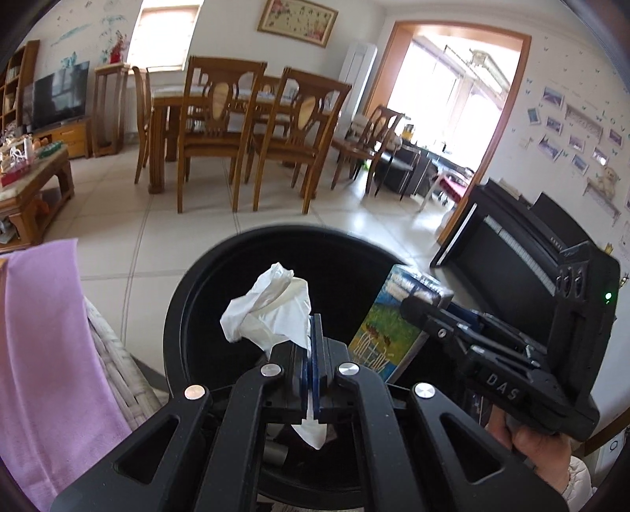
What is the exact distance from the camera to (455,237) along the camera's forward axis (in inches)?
67.20

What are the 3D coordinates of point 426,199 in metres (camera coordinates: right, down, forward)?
(1.538, -0.841, 2.859)

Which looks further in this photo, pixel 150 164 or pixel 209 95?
pixel 150 164

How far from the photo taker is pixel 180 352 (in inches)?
5.45

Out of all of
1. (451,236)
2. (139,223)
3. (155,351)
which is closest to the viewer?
(155,351)

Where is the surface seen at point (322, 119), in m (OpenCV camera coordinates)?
(0.088, -0.964, 1.422)

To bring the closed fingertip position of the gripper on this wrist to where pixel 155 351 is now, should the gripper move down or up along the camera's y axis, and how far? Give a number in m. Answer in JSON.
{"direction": "down", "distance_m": 0.316}

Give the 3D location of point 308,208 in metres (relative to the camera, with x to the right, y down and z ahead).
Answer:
(-0.001, -0.438, 1.910)

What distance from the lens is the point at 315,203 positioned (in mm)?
2111

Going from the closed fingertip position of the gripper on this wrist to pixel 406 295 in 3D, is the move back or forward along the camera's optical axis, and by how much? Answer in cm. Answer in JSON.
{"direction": "forward", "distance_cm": 6.7}

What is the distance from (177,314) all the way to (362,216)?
217.2cm

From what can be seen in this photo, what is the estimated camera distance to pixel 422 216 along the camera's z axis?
2.747 metres

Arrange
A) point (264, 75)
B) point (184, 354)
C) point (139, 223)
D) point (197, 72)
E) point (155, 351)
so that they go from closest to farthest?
point (184, 354) → point (155, 351) → point (139, 223) → point (197, 72) → point (264, 75)

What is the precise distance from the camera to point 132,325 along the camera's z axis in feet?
2.697

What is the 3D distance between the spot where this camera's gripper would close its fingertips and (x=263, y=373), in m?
0.054

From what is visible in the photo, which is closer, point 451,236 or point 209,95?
point 209,95

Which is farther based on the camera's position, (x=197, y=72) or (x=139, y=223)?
(x=197, y=72)

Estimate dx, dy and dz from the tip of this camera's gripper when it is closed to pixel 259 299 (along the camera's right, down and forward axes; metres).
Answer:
(-0.029, -0.013, 0.011)

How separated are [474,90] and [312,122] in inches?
172.15

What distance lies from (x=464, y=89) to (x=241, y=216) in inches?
189.54

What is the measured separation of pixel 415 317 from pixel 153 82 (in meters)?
3.568

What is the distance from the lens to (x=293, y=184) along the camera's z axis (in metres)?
2.191

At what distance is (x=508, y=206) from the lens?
1.153 m

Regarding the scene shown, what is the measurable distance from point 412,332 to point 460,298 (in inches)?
73.31

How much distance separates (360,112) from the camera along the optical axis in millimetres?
3082

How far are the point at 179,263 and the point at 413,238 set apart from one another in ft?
6.590

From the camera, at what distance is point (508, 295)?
1295mm
